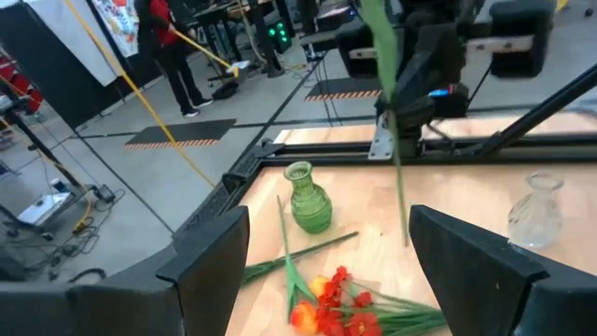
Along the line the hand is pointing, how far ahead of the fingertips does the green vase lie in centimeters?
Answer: 38.3 cm
